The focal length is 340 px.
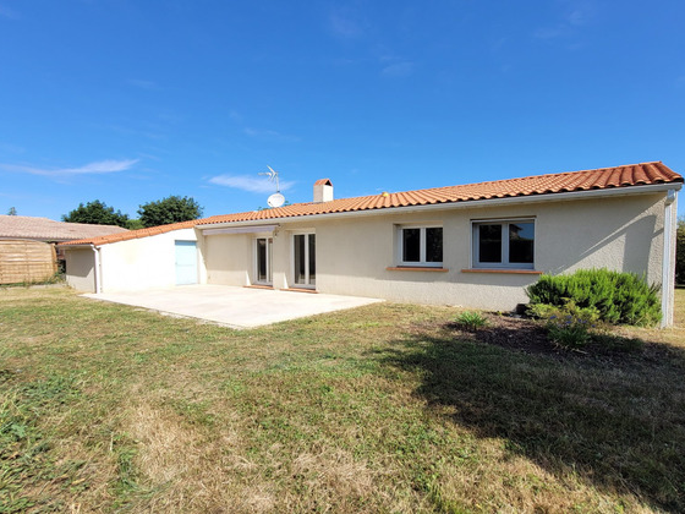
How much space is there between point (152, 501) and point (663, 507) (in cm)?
364

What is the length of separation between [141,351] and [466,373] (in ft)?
18.7

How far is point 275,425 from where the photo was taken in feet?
11.8

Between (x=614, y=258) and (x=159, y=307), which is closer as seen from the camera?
(x=614, y=258)

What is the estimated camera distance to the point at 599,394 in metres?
3.83

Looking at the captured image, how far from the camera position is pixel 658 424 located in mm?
3148

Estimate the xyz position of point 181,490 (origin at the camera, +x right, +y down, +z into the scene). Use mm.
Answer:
(-1204, 1778, 2742)

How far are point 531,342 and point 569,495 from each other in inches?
170

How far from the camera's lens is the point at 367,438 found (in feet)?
10.7

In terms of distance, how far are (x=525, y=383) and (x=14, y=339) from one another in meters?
9.77

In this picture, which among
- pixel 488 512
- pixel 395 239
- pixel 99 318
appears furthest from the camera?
pixel 395 239

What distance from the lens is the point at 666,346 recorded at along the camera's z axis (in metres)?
5.85

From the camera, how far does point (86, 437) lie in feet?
11.4

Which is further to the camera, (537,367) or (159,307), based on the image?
(159,307)

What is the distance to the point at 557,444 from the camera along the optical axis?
2.92 metres

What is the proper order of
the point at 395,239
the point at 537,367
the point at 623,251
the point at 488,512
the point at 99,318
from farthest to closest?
the point at 395,239, the point at 99,318, the point at 623,251, the point at 537,367, the point at 488,512

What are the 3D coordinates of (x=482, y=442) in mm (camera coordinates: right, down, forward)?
(1309, 1711, 3053)

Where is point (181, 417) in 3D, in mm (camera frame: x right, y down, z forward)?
(-1711, 1743, 3895)

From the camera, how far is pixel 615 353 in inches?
214

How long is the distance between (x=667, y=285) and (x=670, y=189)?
225cm

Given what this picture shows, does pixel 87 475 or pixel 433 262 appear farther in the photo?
pixel 433 262

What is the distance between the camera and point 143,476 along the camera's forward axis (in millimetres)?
2955

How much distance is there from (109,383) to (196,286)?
14.7m
